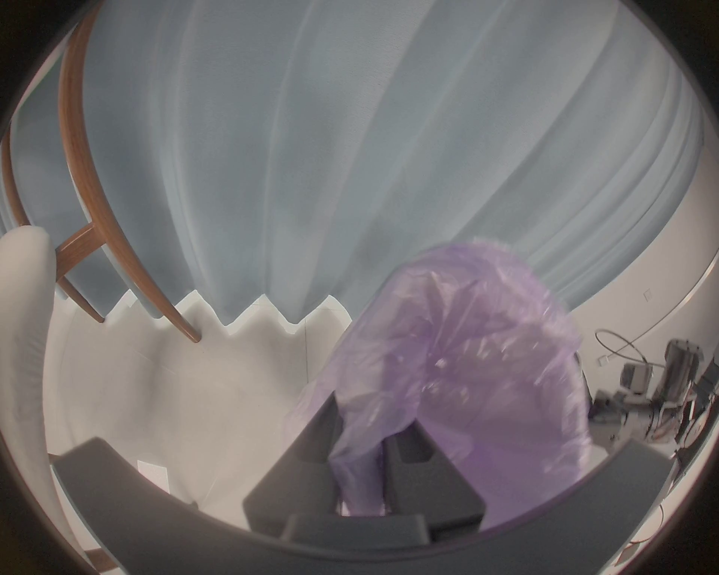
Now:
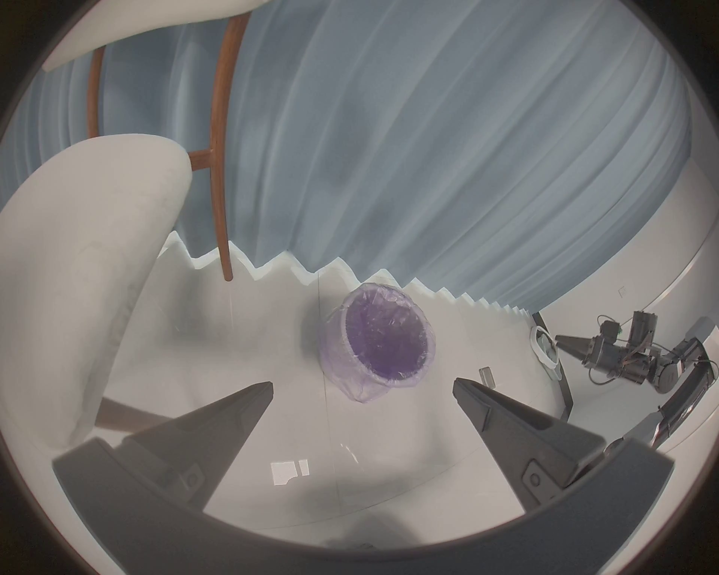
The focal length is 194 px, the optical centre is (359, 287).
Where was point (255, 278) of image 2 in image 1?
[227, 334]
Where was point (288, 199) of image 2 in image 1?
[240, 243]
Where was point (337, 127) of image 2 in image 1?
[287, 126]
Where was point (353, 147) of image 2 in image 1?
[314, 156]
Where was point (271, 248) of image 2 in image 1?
[237, 298]
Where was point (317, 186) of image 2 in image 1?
[277, 219]
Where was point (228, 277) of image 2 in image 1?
[195, 338]
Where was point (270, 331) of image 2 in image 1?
[248, 403]
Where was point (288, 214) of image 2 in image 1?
[249, 259]
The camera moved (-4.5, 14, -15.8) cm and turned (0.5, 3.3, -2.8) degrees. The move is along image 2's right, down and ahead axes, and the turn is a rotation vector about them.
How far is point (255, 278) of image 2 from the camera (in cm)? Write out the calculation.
Same point in image 1: (227, 334)
Lens distortion: too large to triangulate
Estimated depth ≈ 58.4 cm
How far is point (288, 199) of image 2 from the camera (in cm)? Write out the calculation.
Same point in image 1: (240, 243)
Lens distortion: too large to triangulate
Estimated depth ≈ 45.9 cm
